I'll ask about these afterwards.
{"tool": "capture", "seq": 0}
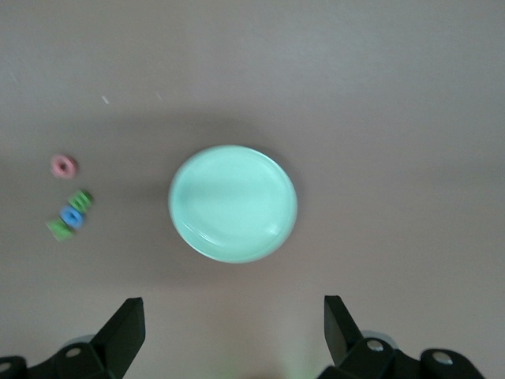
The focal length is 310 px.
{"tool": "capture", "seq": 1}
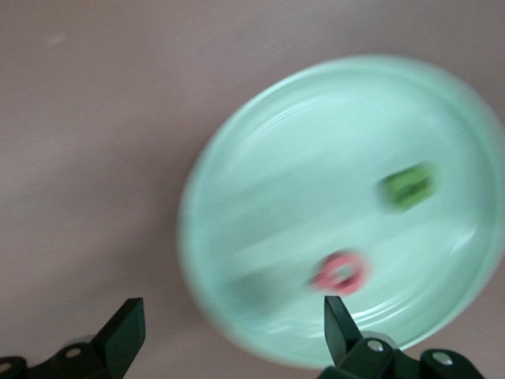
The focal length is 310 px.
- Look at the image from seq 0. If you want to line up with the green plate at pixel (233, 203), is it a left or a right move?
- left
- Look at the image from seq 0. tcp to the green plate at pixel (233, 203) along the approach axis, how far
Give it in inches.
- 13.6 inches
